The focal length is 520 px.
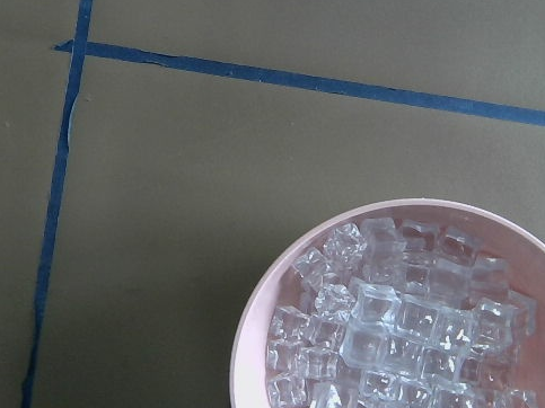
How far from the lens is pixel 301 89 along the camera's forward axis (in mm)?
369

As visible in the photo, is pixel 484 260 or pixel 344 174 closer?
pixel 484 260

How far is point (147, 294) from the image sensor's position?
1.290 ft

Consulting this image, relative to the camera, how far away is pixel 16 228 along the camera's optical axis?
39.9 cm

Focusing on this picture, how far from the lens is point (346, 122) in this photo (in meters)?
0.37

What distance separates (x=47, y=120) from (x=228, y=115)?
13.6cm

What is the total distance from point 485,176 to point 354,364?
0.518ft

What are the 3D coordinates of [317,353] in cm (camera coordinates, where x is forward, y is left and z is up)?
(33.4, -2.9, -9.4)

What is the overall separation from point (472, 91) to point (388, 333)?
175 millimetres

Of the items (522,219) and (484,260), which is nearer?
(484,260)

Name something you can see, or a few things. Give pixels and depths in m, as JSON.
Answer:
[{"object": "ice", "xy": [409, 352], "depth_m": 0.323}]

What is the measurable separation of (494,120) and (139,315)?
293mm

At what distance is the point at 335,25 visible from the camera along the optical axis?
363mm

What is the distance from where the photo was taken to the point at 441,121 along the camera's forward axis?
1.184 ft

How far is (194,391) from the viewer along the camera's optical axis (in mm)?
395

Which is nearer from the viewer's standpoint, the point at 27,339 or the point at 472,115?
the point at 472,115

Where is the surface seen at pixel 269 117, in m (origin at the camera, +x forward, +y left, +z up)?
(0.374, 0.002, 0.062)

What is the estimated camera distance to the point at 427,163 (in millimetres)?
365
